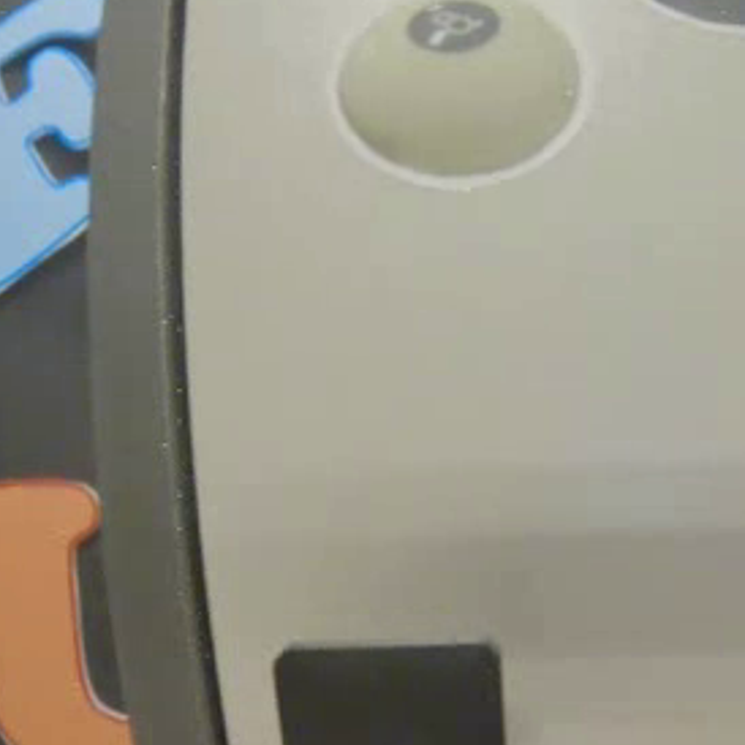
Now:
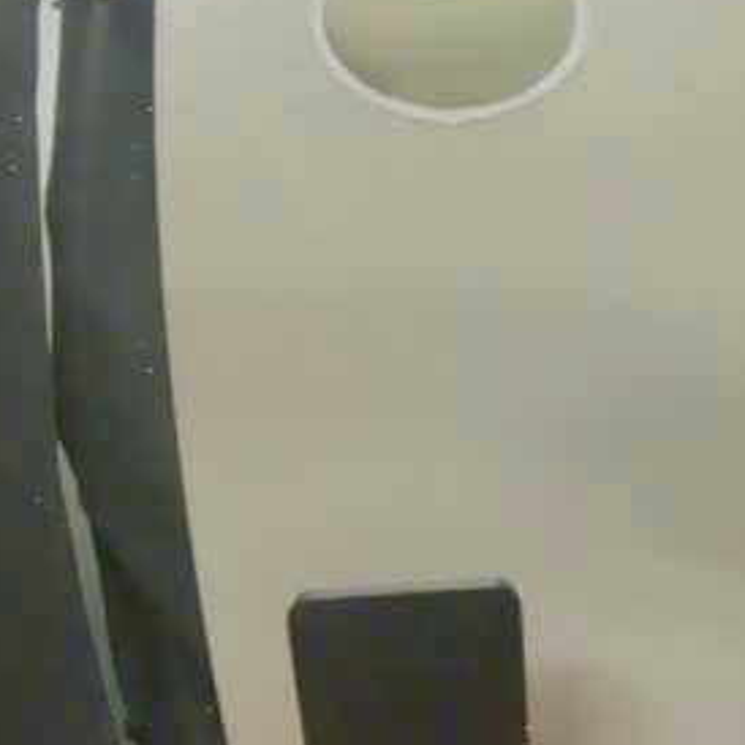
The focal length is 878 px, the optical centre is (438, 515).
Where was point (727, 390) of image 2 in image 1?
[691, 443]
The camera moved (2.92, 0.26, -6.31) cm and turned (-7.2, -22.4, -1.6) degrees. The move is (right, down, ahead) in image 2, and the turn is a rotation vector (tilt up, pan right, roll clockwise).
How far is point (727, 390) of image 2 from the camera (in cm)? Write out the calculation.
In image 1: (691, 443)
Lens distortion: too large to triangulate
Depth ≈ 16.9 cm
